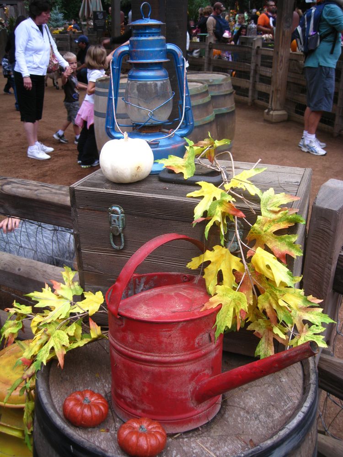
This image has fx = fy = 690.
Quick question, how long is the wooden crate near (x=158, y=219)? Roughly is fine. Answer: 0.5 meters
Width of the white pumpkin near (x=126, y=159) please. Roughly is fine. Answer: 0.1 meters
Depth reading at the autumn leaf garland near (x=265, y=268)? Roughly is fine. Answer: 1.3 meters
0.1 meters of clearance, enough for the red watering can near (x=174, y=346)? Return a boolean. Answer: False
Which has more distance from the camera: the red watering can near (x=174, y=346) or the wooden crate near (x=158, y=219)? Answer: The wooden crate
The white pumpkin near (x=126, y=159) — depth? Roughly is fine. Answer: 1.5 meters
